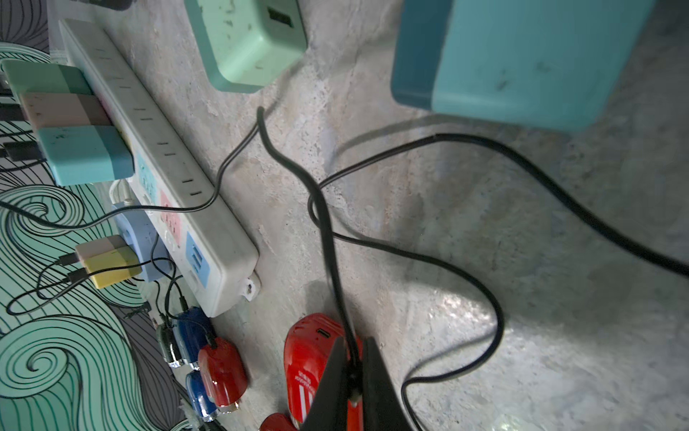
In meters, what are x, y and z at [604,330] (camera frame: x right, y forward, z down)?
(0.079, 0.076, 0.035)

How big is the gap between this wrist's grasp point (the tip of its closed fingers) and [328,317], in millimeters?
55

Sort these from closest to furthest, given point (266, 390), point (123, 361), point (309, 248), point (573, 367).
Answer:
point (573, 367) → point (309, 248) → point (266, 390) → point (123, 361)

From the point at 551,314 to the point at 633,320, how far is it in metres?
0.019

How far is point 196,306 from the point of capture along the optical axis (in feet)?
1.014

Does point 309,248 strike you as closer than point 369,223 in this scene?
No

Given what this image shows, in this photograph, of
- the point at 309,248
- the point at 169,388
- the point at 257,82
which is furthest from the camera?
the point at 169,388

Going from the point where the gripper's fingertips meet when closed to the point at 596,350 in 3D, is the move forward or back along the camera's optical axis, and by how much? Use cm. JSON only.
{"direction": "back", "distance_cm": 1.7}

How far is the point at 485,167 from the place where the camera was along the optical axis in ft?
0.270

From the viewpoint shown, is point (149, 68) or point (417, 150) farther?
point (149, 68)

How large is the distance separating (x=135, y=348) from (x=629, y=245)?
0.873m

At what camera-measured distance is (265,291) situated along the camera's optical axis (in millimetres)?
196

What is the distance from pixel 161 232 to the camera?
220mm

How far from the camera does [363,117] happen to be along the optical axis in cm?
10.4

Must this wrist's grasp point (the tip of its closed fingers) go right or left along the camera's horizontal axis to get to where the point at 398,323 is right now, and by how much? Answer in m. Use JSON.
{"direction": "right", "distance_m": 0.024}

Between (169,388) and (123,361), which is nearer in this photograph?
(123,361)

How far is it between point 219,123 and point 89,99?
0.153 m

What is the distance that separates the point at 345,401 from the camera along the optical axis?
73mm

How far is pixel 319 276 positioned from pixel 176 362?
411mm

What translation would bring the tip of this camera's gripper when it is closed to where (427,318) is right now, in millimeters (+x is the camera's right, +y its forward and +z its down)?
(35, 17, -5)

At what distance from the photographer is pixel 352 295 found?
13.7cm

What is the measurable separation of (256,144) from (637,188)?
0.541 feet

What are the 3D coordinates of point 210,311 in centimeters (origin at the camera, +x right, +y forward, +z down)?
(-11.5, 20.0, 7.6)

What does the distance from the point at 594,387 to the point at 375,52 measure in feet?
0.440

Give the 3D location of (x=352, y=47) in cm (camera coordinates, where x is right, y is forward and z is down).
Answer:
(0.1, 9.8, -6.3)

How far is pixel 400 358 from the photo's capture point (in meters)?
0.128

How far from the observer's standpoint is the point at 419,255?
0.105m
